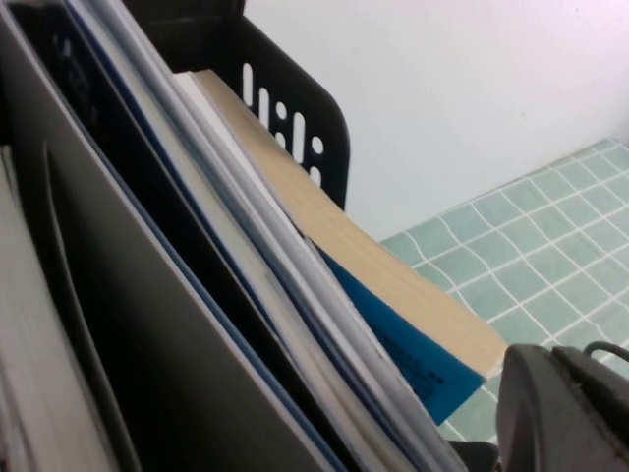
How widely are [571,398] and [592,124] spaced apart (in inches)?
30.88

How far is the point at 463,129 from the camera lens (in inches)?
23.19

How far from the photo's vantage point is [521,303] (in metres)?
0.597

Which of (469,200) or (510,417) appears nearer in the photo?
(510,417)

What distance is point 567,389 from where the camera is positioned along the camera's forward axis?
0.096 meters

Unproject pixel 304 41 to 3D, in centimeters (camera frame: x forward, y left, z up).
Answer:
(38.4, 0.8, 12.9)

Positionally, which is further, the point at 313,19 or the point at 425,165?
the point at 425,165

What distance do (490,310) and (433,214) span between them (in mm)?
136

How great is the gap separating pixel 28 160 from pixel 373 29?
28.5 cm

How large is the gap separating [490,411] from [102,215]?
16.66 inches

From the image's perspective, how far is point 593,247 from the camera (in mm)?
688

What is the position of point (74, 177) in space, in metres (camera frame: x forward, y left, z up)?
(0.162, 0.065, 0.018)

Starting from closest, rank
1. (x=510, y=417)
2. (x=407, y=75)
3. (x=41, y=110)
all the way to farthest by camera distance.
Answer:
(x=510, y=417), (x=41, y=110), (x=407, y=75)

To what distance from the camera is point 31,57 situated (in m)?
0.163

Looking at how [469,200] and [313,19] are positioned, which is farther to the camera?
[469,200]

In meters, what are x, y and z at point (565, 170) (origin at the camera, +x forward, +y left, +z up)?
(0.792, -0.326, 0.096)

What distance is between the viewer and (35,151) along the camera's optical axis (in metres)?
0.180

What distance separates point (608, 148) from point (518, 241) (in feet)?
0.996

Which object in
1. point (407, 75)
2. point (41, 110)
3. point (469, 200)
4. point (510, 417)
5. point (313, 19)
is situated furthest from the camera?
point (469, 200)

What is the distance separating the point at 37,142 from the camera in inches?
6.93

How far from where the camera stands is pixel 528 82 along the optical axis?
1.972 feet

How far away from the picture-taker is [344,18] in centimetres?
38.6

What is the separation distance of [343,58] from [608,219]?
0.475 meters
